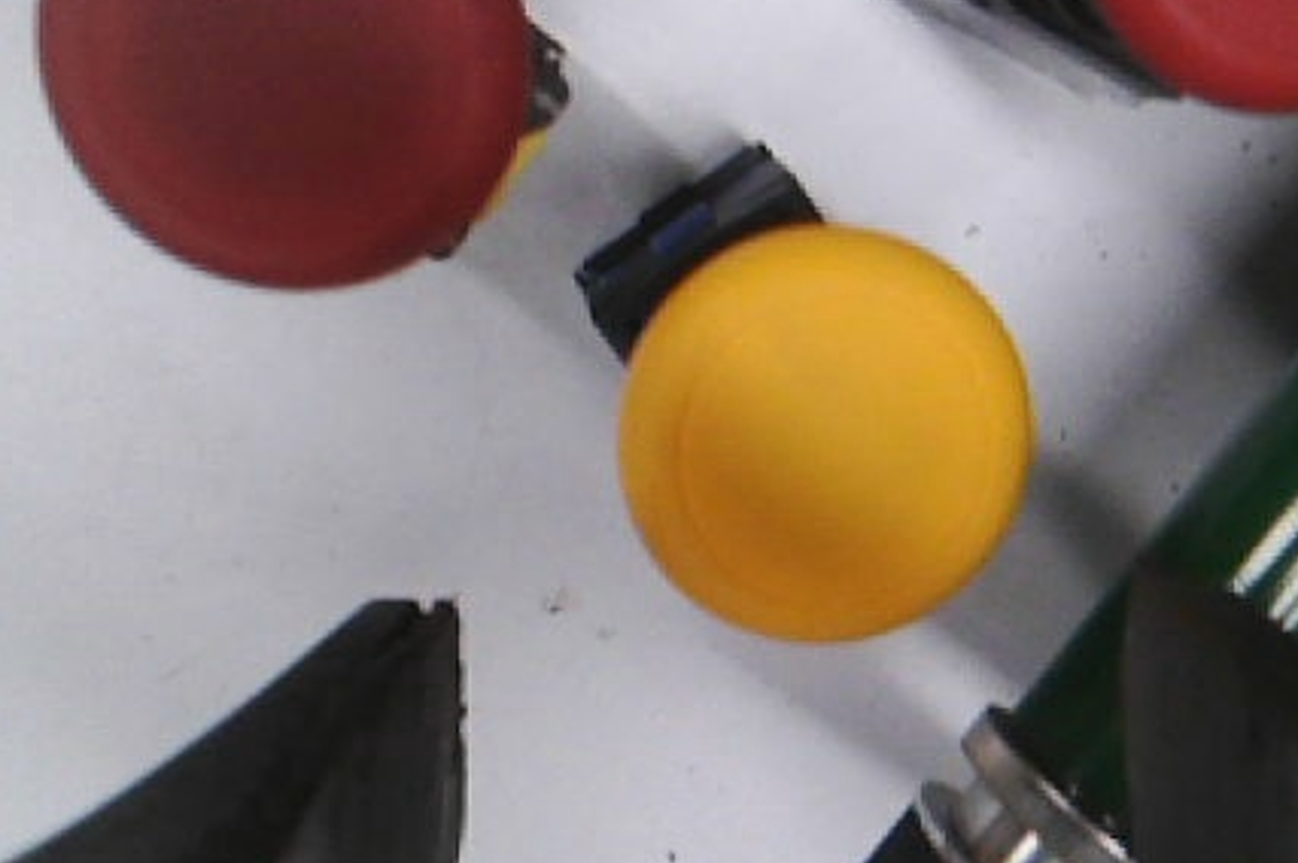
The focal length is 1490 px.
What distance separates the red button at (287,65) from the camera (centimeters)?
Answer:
The red button at (287,65) sits about 12.0 cm away.
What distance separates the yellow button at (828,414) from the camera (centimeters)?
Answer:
The yellow button at (828,414) sits about 13.3 cm away.
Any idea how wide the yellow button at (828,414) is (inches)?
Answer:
Probably around 1.5 in.
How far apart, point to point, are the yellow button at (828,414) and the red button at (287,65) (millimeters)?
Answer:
About 54 mm.
